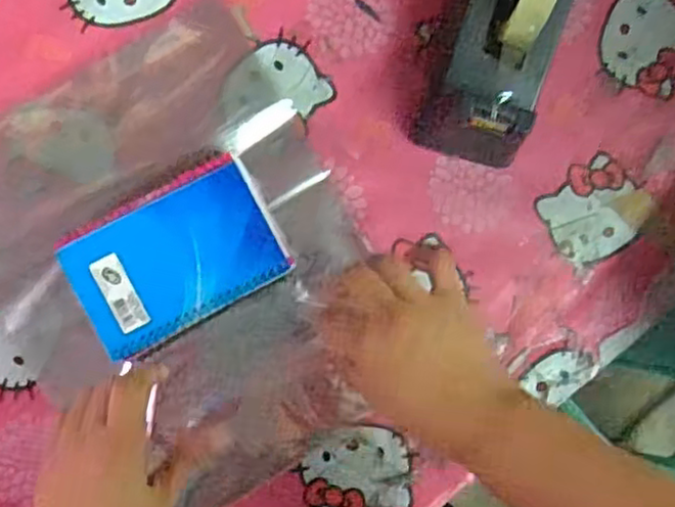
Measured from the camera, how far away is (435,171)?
0.55 meters

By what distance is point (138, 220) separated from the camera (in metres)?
0.47

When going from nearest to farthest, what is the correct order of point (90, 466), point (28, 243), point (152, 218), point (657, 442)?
1. point (90, 466)
2. point (152, 218)
3. point (28, 243)
4. point (657, 442)

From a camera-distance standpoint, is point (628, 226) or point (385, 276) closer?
point (385, 276)

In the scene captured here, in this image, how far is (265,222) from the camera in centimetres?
47.5

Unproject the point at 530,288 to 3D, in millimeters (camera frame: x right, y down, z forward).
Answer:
(146, 27, 546)

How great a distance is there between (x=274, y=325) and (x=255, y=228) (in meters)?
0.09

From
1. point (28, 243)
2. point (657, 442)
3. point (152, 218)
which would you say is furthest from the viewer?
point (657, 442)

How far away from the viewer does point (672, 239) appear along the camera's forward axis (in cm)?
55.2

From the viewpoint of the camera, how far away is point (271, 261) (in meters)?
0.47

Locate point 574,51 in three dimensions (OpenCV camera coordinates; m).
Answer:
(0.182, -0.155, 0.551)

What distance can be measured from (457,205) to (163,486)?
0.29m

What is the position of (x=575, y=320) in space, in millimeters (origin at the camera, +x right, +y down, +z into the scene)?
(181, 51, 547)

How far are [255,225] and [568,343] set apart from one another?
0.837 ft

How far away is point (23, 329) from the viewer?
0.52 meters

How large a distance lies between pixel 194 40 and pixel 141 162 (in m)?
0.10

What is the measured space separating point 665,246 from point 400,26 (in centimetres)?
26.4

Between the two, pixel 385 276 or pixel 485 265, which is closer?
pixel 385 276

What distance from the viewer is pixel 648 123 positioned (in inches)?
21.85

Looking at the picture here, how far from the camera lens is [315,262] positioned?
0.53m

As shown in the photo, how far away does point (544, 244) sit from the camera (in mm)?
546

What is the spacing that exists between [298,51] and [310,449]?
0.30 m

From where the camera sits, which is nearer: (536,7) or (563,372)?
(536,7)
